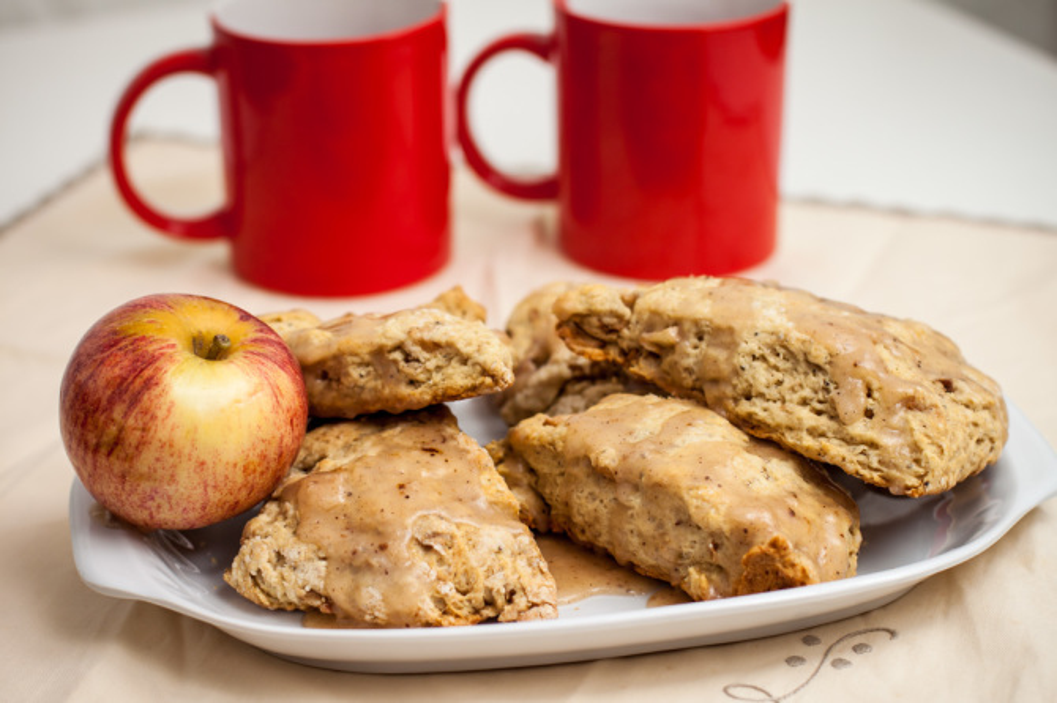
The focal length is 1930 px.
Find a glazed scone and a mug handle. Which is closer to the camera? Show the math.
Glazed scone: at (802, 375), depth ≈ 54.2 cm
Mug handle: at (117, 147), depth ≈ 75.9 cm
Depths: 54.2 < 75.9
Closer: glazed scone
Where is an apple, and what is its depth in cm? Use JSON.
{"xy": [182, 410], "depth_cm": 52.3}
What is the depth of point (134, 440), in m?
0.522
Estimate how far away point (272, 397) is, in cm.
53.4
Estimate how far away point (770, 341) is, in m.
0.546
